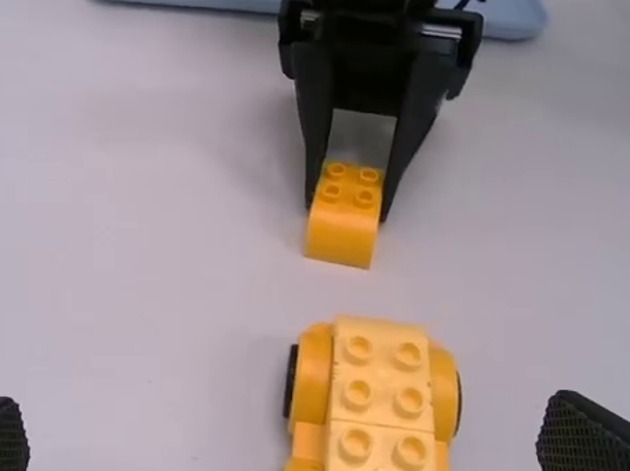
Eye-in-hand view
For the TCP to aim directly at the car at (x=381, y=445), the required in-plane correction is 2.9 cm to the right and 5.4 cm down.
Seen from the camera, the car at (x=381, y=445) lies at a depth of 15.8 cm.
